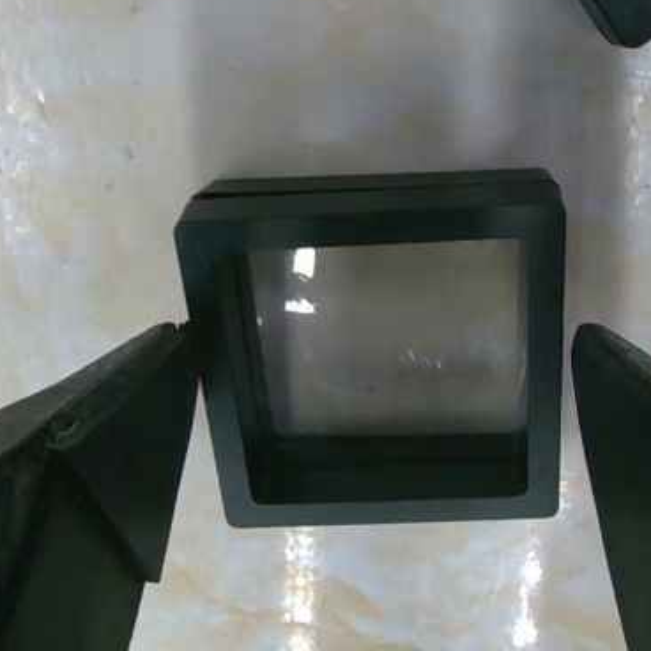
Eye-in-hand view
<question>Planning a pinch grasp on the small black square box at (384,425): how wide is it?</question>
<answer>Roughly 69mm</answer>
